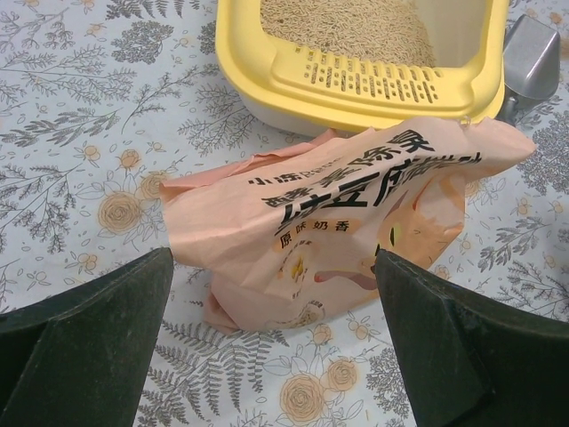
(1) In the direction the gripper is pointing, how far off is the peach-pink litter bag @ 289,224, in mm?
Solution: 24 millimeters
